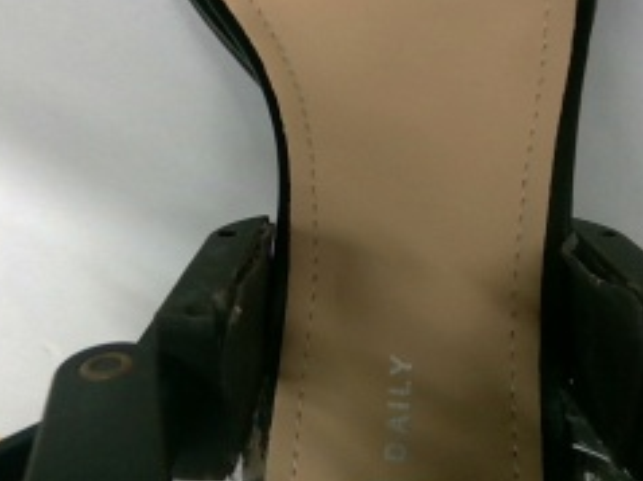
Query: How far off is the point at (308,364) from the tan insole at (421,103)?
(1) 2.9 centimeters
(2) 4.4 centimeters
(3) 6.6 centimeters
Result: (2)
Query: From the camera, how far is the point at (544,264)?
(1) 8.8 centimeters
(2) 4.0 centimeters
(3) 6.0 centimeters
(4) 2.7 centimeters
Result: (1)
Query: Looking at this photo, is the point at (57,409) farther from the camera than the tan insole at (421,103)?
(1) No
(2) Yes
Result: (1)
